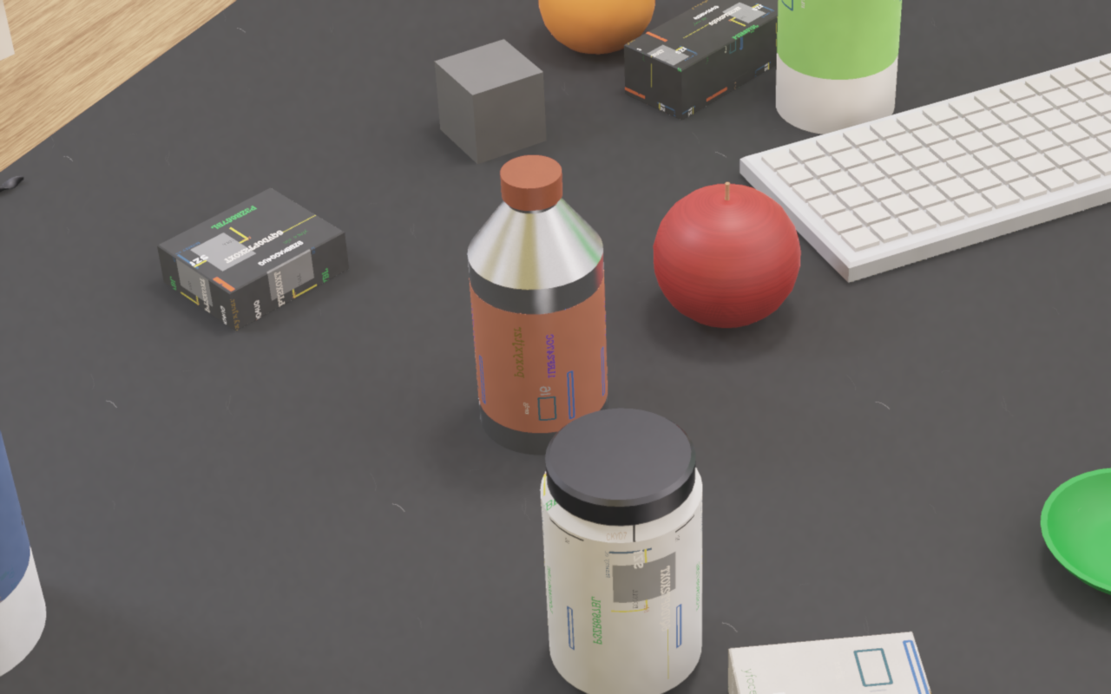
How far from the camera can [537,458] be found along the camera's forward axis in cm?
109.5

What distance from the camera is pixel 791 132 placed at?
52.69 inches

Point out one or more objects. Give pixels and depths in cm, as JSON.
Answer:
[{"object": "block", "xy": [490, 101], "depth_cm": 130.2}, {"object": "bottle", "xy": [536, 310], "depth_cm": 104.1}]

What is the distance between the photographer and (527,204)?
1.025 metres

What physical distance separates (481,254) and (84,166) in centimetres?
39.8

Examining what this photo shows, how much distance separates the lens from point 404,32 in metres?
1.461

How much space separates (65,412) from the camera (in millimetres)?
1141

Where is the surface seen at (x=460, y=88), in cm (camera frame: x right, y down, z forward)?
(-5.9, -16.0, 130.5)

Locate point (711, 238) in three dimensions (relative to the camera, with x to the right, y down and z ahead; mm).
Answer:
(83, -58, 1131)

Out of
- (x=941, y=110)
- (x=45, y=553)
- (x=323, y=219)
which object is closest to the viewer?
(x=45, y=553)

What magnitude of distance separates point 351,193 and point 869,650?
0.505m

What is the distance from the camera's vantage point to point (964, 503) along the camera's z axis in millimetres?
1055

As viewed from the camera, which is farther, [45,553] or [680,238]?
[680,238]

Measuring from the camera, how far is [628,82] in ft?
4.509

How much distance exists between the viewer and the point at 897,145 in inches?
50.77

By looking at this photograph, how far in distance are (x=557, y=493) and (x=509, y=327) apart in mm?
169

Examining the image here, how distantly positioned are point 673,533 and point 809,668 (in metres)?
0.093

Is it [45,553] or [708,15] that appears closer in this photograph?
[45,553]
